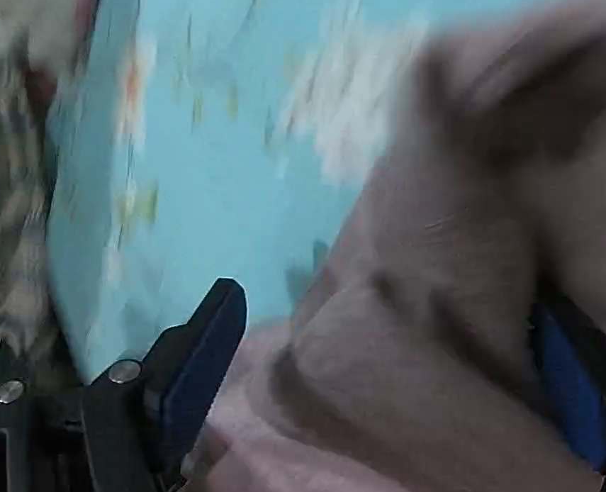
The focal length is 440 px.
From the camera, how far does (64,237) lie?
0.39 meters

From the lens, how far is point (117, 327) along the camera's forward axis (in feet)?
0.97

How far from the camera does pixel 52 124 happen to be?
0.40m

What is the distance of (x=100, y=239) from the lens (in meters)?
0.30

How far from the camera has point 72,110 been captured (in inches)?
13.13

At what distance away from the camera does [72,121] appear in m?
0.33

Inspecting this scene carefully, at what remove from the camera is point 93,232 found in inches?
12.15

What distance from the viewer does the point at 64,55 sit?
0.36 m

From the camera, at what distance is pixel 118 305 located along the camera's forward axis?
28.7 cm
